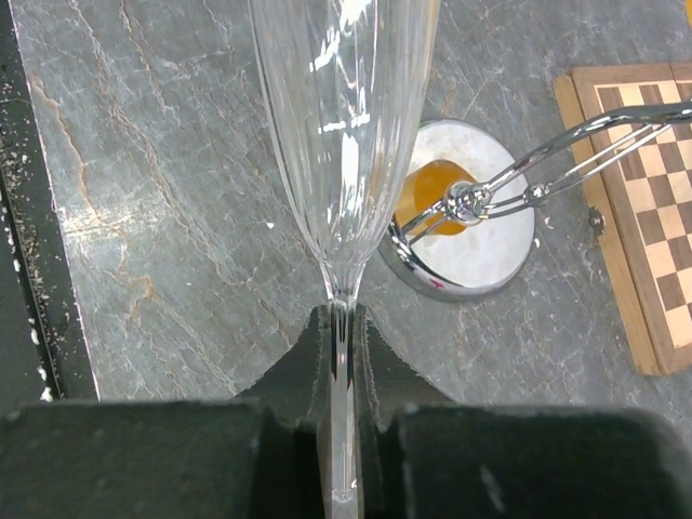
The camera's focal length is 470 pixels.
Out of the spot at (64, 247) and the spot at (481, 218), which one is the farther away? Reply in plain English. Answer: The spot at (481, 218) is the farther one.
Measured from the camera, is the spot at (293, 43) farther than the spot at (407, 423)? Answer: Yes.
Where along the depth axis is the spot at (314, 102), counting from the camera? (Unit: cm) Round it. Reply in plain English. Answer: Its depth is about 11 centimeters.
